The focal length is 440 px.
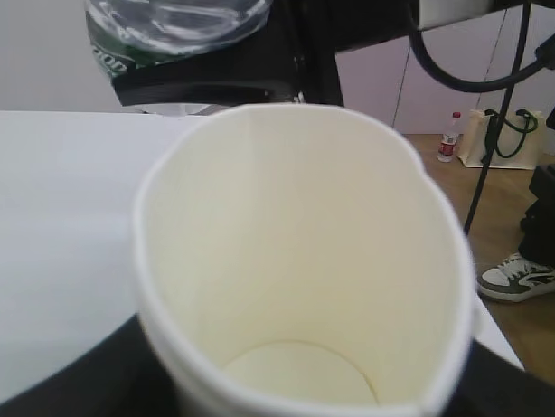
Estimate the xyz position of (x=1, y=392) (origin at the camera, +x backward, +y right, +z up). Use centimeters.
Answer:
(-21.3, -12.9, -8.6)

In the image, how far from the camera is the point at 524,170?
1848 millimetres

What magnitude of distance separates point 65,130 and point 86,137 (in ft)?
0.092

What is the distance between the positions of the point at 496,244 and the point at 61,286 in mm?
1391

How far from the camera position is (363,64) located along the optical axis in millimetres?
1881

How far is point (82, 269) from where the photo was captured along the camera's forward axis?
0.285m

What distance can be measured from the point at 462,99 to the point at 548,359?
125.9 cm

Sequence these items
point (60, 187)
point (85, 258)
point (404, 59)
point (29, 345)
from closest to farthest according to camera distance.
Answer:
point (29, 345) → point (85, 258) → point (60, 187) → point (404, 59)

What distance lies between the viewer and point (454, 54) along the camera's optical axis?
1858 millimetres

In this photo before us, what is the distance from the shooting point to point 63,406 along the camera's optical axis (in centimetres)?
6.3

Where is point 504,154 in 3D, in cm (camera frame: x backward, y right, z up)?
(-184.5, 94.1, 22.5)

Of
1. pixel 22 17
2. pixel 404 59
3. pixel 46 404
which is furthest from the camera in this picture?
pixel 404 59

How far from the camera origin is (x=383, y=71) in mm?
1901

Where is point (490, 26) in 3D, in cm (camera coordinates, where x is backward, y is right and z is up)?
(-179.8, 86.7, 74.1)

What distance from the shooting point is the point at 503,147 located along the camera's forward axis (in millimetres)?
1832

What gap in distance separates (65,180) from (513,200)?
1635mm

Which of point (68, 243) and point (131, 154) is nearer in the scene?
point (68, 243)

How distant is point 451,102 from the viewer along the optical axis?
6.466 feet

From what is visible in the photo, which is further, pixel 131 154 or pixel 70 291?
pixel 131 154

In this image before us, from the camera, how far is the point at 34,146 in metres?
0.419

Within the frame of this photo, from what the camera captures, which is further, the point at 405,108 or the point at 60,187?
the point at 405,108

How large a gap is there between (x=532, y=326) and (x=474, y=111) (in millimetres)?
1010

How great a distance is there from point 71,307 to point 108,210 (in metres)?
0.099
